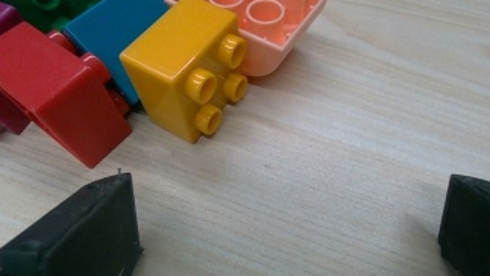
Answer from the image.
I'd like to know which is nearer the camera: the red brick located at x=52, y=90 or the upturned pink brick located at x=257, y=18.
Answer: the red brick
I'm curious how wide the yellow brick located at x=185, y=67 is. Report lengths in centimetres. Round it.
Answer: around 4 centimetres
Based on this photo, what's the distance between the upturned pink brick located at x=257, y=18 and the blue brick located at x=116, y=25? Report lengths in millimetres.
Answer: around 47 millimetres
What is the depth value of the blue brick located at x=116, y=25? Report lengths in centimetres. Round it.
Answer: around 10 centimetres
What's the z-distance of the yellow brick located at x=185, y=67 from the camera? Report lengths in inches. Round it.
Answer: around 3 inches
